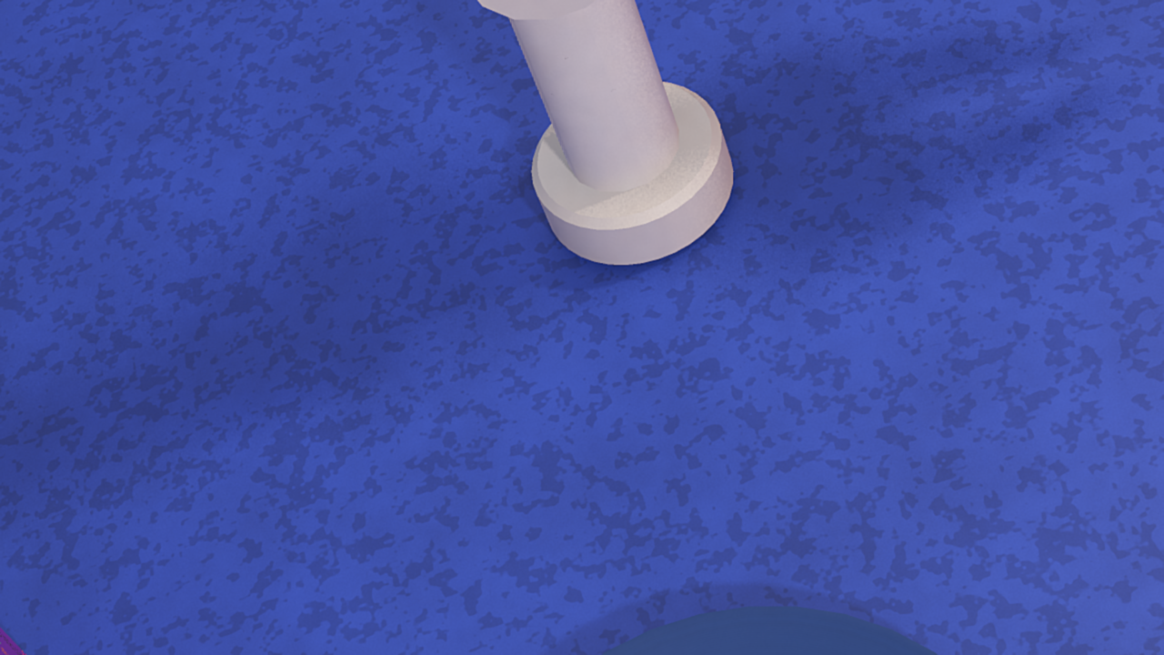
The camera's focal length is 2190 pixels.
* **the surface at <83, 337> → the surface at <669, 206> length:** 320 mm.
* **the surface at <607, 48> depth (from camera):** 974 mm.
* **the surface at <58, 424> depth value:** 1096 mm.
